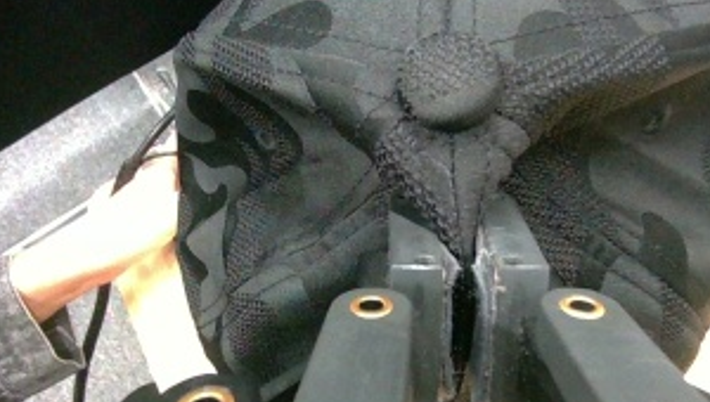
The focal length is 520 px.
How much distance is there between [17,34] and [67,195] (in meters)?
0.433

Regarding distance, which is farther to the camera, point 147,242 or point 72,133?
point 72,133

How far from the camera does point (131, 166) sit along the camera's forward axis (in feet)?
1.430

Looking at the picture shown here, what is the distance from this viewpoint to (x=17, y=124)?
142.2cm

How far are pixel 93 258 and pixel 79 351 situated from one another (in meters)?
0.102

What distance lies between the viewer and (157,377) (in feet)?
1.381

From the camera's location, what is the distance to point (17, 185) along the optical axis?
1.538 m

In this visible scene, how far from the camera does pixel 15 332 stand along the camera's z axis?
0.385 meters

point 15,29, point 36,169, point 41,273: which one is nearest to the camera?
point 41,273

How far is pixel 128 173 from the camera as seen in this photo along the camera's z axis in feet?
1.417

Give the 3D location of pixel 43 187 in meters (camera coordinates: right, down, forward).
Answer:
(-0.865, -0.037, 1.509)

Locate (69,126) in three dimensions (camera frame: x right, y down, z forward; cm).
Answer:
(-86.2, -22.8, 163.3)

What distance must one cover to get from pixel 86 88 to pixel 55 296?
49.47 inches

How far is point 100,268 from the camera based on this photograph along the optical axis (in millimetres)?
405

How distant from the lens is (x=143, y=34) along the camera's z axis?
1451mm

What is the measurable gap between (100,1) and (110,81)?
253mm

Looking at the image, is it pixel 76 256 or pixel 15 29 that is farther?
pixel 15 29
